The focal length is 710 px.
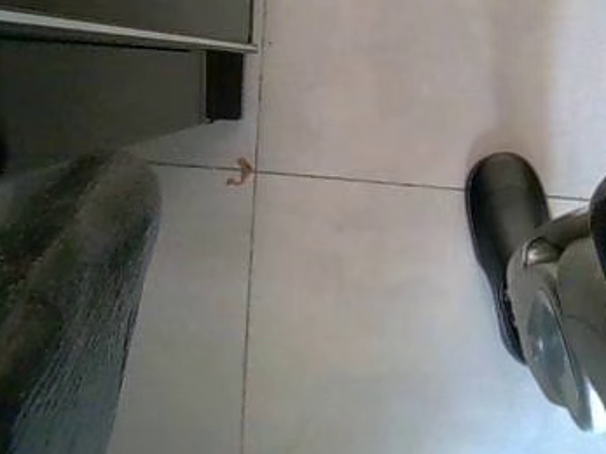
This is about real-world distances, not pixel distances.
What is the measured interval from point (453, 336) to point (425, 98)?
21.7 centimetres

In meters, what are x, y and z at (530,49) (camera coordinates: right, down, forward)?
(0.193, -0.150, 0.587)

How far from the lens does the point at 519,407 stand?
66.0cm

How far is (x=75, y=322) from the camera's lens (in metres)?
0.070

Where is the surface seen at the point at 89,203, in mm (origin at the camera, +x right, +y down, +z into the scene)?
(-25, -3, 85)

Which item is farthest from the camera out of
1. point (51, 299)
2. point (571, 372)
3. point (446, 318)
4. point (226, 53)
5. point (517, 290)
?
point (446, 318)

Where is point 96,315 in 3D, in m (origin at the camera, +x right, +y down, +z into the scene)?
(-0.021, 0.009, 0.075)

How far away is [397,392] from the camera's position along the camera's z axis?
2.214 ft

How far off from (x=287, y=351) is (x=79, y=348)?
2.035ft

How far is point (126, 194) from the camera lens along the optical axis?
9.1cm

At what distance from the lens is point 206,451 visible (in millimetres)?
720

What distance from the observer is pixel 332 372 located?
0.681 meters

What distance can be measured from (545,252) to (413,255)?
0.919ft

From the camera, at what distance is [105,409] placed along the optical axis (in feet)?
0.275

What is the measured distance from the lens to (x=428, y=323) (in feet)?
2.152

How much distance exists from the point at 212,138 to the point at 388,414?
30.5 centimetres

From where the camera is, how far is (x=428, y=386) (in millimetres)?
669

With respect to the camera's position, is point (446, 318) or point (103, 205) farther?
point (446, 318)

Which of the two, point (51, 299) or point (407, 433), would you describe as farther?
point (407, 433)

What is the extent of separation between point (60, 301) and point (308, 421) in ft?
2.141

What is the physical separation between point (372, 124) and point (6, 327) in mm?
574

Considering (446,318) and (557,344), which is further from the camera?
(446,318)

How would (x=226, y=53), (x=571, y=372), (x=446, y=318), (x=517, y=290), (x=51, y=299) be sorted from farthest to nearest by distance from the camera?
(x=446, y=318) > (x=226, y=53) > (x=517, y=290) > (x=571, y=372) > (x=51, y=299)
